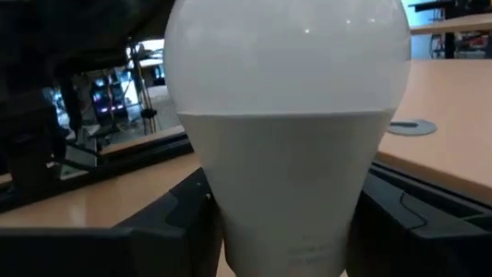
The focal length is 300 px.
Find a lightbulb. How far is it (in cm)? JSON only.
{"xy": [286, 93], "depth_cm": 5.7}
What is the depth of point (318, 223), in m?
0.070
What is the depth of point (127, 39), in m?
0.148
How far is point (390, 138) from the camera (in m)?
0.435
